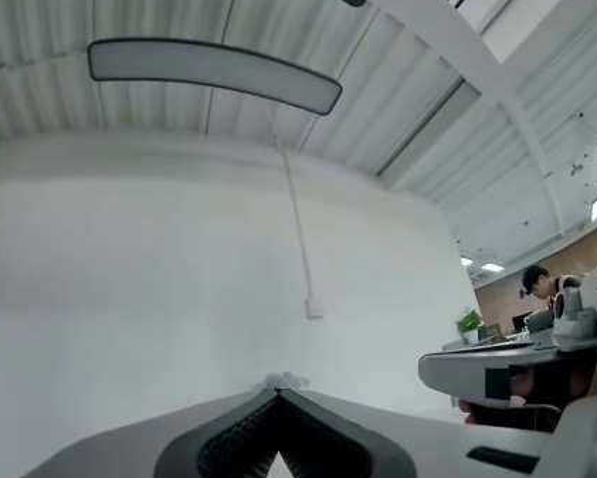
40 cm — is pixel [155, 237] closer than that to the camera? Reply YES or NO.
NO
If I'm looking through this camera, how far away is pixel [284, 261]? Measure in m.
It's about 1.09 m away.
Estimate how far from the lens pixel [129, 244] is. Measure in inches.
32 in or so.
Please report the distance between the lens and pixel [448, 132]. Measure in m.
1.44 m.
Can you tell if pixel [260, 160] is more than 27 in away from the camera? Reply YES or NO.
YES
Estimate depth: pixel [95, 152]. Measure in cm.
100 cm or so.
